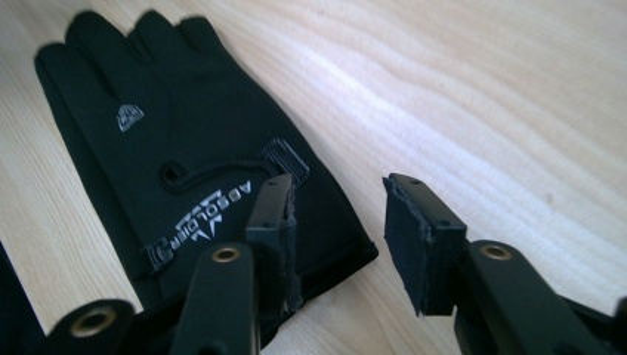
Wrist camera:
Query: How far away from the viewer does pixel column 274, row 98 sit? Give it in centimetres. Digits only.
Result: 19.0
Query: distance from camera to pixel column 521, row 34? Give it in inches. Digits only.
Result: 7.0
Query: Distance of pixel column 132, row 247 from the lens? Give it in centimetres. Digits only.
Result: 14.7
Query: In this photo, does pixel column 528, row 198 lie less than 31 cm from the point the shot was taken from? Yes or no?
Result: Yes
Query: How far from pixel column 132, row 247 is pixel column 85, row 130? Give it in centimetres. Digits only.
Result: 8.0
